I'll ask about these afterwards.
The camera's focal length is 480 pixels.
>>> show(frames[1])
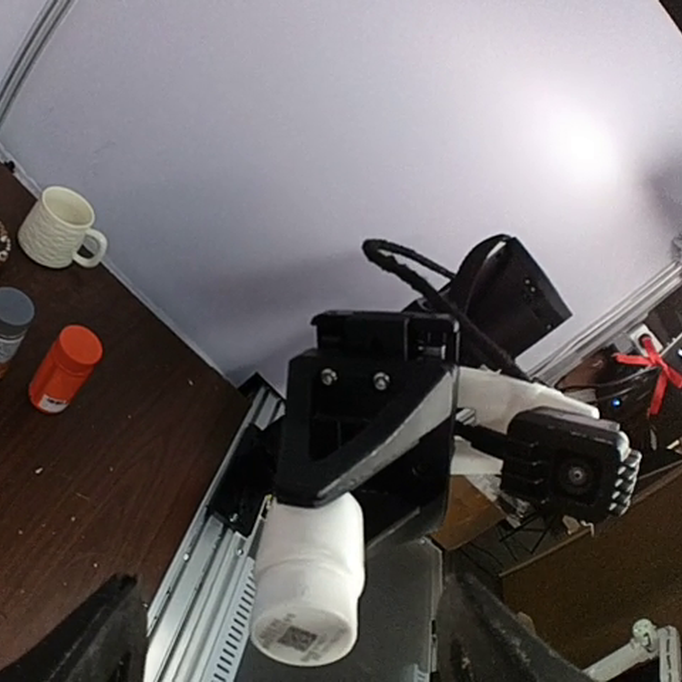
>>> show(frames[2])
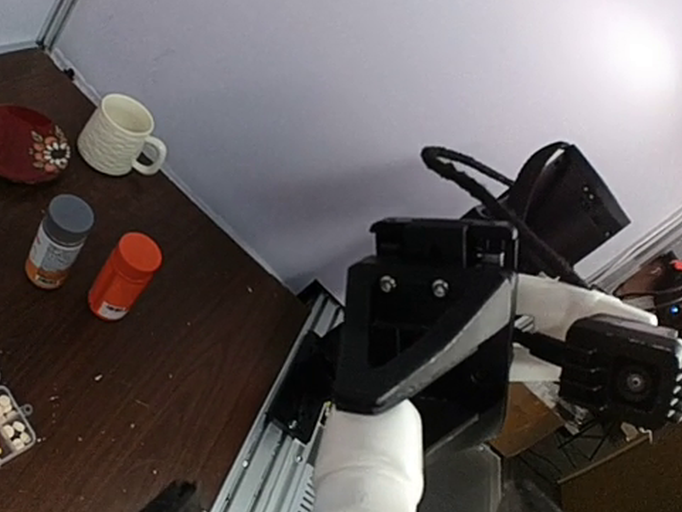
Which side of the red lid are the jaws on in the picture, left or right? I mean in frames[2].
right
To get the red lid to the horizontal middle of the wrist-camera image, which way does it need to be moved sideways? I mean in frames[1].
right
